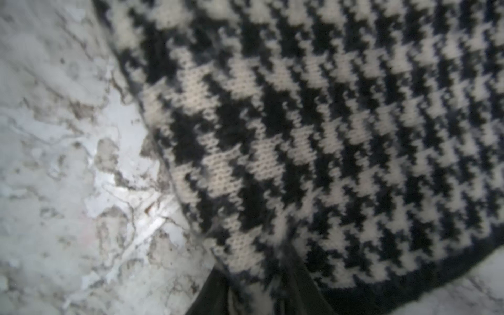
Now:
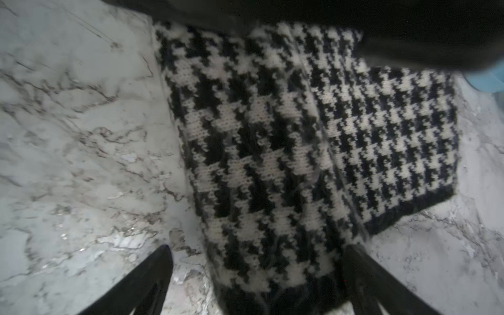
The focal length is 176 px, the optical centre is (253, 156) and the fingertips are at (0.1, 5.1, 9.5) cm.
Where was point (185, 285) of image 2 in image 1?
[99, 222]
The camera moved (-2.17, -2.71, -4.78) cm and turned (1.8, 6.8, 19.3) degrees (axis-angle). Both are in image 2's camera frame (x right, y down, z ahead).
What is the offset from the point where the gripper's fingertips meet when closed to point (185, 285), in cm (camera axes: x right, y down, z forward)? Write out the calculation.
Match in image 1: (99, 222)
Lens distortion: small
With the camera's turn undone = (99, 222) rotated by (-1.8, -6.8, -19.3) degrees = (92, 294)
Parallax in x = 92 − 185 = -93 px
Pixels from centre = 92 − 253 = -161 px
Depth = (focal length × move right − pixels from centre × move ahead) / parallax = (176 × (-2.17) − (-161) × (-4.78)) / (-93) = (-381.92 − 769.58) / (-93) = -1151.5 / (-93) = 12.4 cm
Right of the camera ≈ -4.8 cm
Down from the camera ≈ 8.5 cm
From the fingertips = (right, down, depth) − fingertips = (-4.8, 8.5, 12.4) − (0.1, 5.1, 9.5) = (-4.9, 3.4, 2.9) cm
Between the fingers? no
